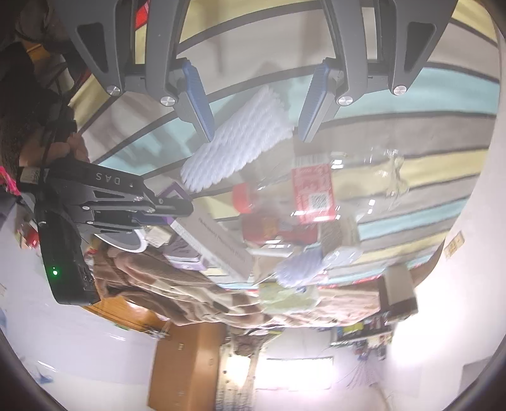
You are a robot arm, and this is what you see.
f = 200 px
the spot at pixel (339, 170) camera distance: 18.5 cm
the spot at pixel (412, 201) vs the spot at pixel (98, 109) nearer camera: The spot at pixel (98, 109)
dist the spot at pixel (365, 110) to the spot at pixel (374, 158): 5.5 cm
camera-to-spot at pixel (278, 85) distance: 13.4 cm
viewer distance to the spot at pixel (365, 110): 13.6 cm
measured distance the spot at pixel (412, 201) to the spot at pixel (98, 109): 40.5 cm
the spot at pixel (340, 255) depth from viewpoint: 19.1 cm
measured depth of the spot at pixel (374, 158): 16.8 cm
